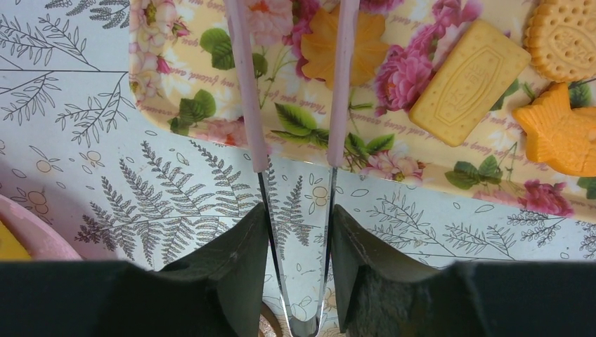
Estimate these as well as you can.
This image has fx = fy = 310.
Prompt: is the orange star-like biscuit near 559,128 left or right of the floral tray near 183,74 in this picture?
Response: Right.

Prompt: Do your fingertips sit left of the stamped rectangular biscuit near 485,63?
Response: Yes.

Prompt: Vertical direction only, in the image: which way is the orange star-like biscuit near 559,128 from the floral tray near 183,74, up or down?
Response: Down.

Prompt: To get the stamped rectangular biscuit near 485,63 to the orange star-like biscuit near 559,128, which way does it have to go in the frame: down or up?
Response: Down.

